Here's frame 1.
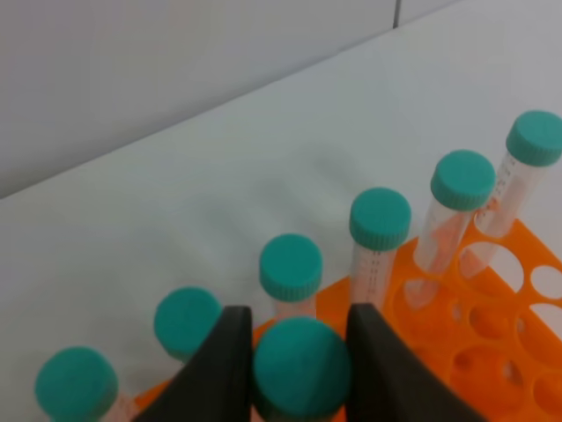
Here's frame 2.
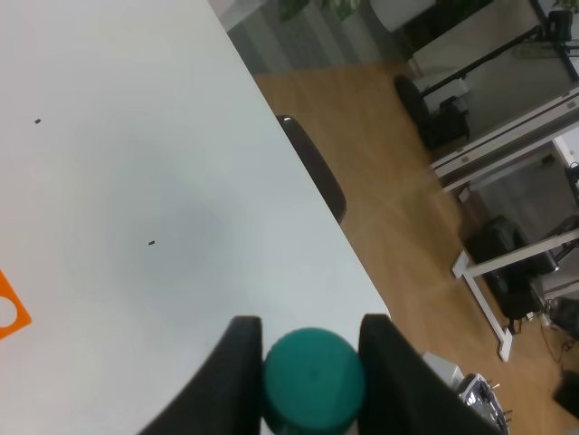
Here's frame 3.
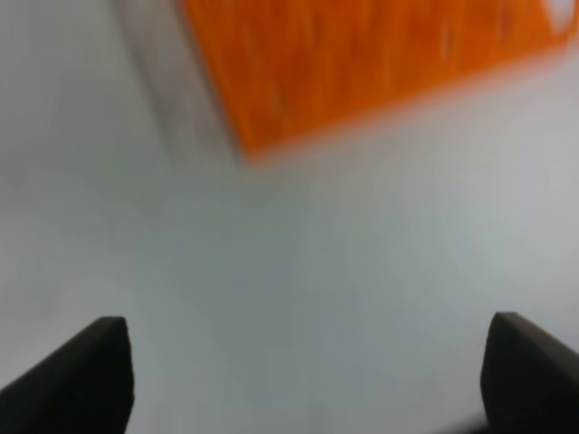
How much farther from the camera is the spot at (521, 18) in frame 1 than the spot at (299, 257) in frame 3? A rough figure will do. 0.16 meters
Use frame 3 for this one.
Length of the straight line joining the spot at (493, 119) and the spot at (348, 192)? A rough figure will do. 0.10 meters
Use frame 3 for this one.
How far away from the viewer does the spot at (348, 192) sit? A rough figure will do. 0.29 meters
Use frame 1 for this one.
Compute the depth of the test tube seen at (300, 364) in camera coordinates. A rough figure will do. 0.10 meters
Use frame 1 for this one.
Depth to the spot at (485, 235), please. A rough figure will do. 0.25 meters
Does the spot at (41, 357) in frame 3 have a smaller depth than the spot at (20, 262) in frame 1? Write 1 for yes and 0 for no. 1
